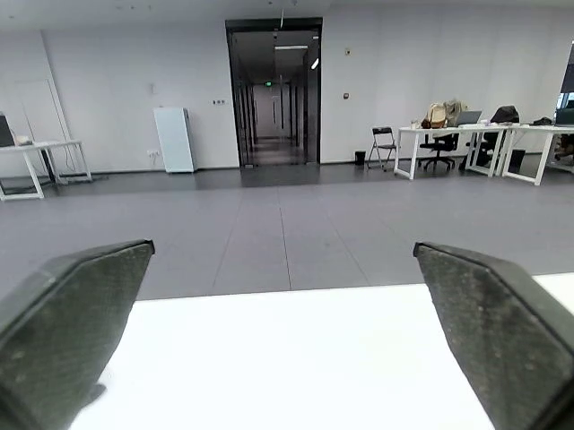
Report the point-to-point distance between pixel (225,344) and pixel (450,250). Answer in centimetres. -> 29.8 centimeters
Find the distance between pixel (128,303) and the camera. Answer in centimetres. -> 8.8 centimeters
camera to pixel (242,382) distance pls
Answer in centimetres. -> 28.0 centimeters
How much deeper does pixel (225,344) sit in the image than pixel (90,285)? Answer in centimetres. -> 25.1 centimeters
How far off is pixel (450,250) from whoever took this picture? Answer in centimetres. -> 8.0 centimeters
